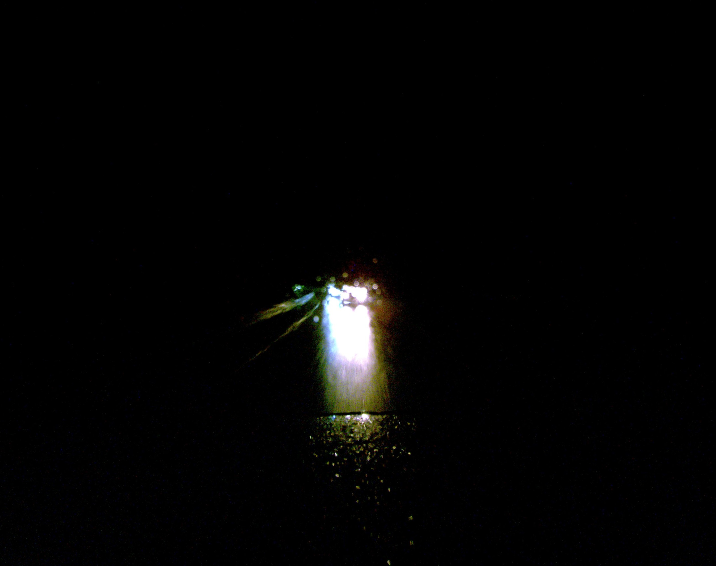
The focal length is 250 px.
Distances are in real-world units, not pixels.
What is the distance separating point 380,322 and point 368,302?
10317 mm

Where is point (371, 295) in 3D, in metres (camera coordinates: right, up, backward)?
(1.46, -1.14, -29.67)

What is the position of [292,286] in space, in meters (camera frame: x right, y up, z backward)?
(-7.23, -0.10, -27.26)

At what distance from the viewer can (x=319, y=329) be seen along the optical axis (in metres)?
9.26

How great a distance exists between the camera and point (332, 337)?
790 cm

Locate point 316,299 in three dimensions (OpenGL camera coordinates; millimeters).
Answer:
(-4385, -1415, -25860)

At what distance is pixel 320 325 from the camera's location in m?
10.3

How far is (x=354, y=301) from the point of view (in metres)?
19.1

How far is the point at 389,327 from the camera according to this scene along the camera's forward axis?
31.0 feet

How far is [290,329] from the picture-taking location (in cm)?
929

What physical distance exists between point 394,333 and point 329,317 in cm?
476

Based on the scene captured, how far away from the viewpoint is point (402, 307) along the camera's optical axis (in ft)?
53.1

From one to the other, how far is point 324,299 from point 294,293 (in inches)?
130

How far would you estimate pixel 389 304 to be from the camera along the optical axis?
59.5 feet

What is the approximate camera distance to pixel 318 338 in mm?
7918

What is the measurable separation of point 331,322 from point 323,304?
9.74 m
